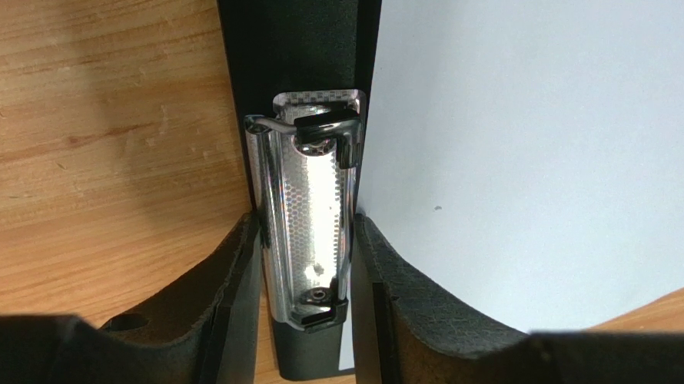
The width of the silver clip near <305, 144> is 3 cm.
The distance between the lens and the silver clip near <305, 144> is 13 cm.
